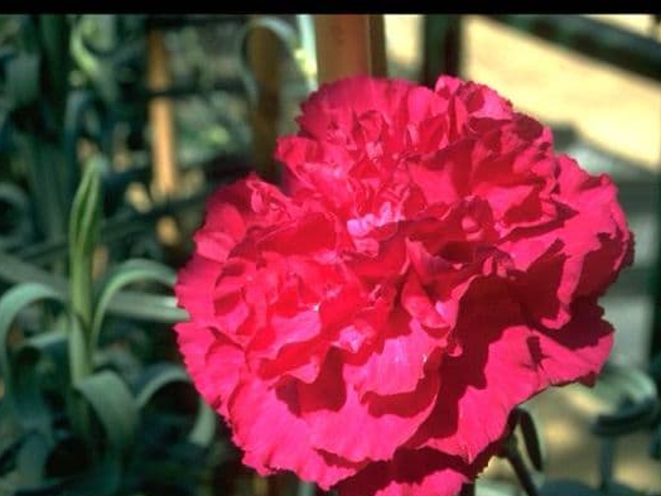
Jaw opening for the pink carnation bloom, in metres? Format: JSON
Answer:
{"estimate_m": 0.075}
